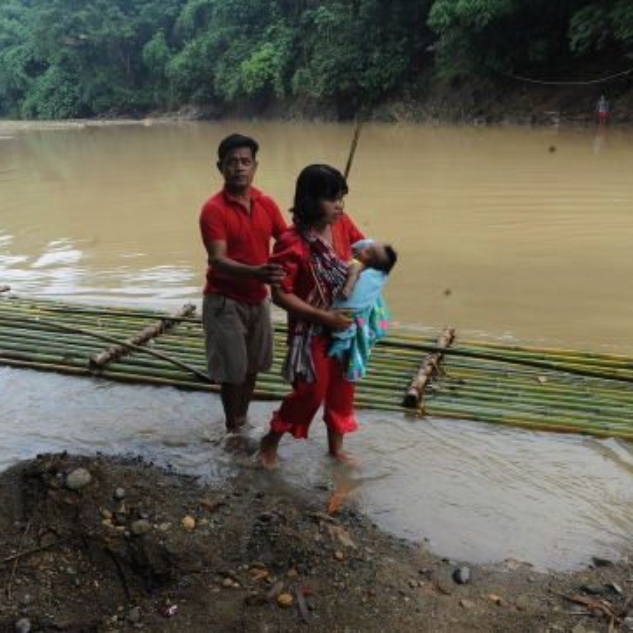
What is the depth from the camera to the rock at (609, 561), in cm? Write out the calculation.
Opposite edges: (591, 560), (627, 562)
Actual size across the line of sight ≈ 10.9 cm
Size in pixels = √((627 - 591)² + (562 - 560)²) = 36 px
Focal length ≈ 690 px
Distance = focal length × actual size / size in pixels = 690 × 10.9 / 36 = 208.9 cm
